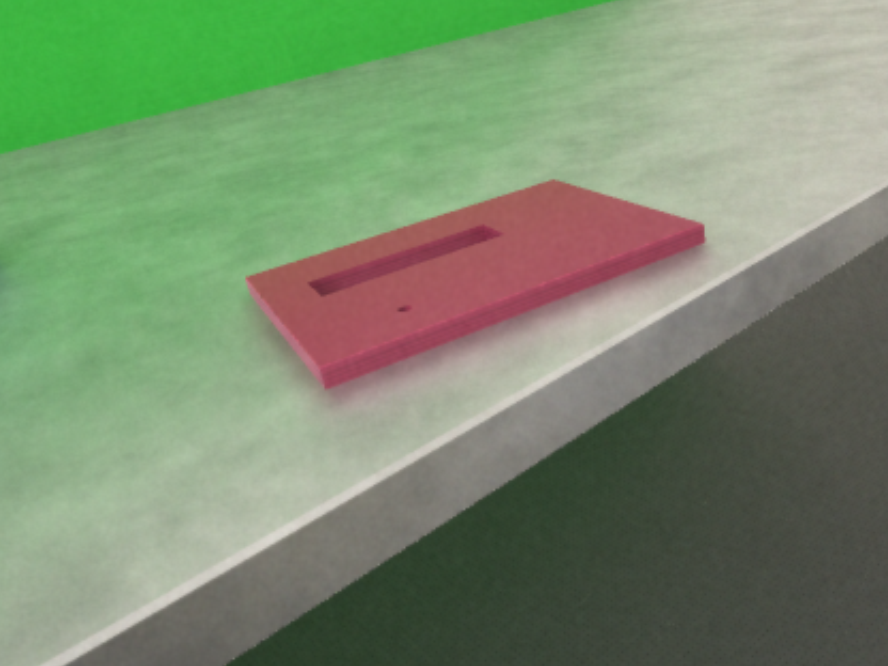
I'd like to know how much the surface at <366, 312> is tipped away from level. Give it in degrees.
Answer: Around 0°.
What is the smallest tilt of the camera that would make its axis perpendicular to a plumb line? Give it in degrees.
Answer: Around 24°.
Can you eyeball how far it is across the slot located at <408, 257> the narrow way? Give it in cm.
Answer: Around 2.4 cm.
